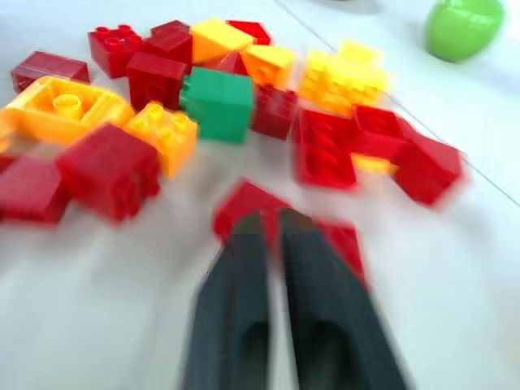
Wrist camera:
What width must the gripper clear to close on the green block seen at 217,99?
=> 1.6 in
